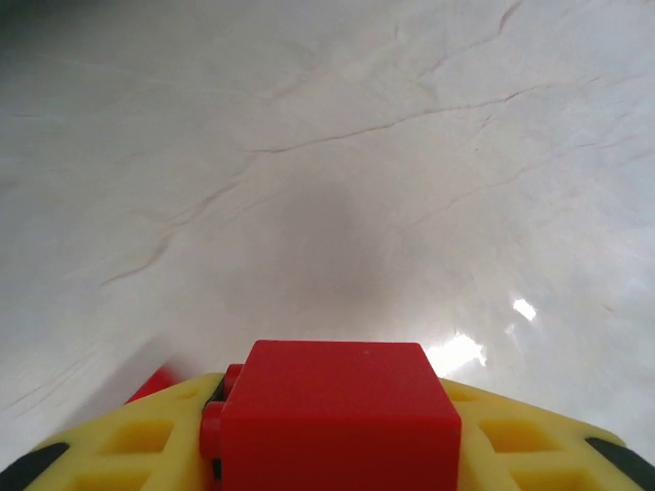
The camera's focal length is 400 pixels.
The distance separating the surface at (296,347) and the surface at (617,408) is roughly 134 millimeters.
The distance separating the surface at (365,185) and the surface at (238,319) is roughly 62 millimeters.
The distance separating the surface at (541,447) and the surface at (543,307) is roughly 91 millimeters.
The distance from the camera to the surface at (617,408) comes out to 144 millimeters.
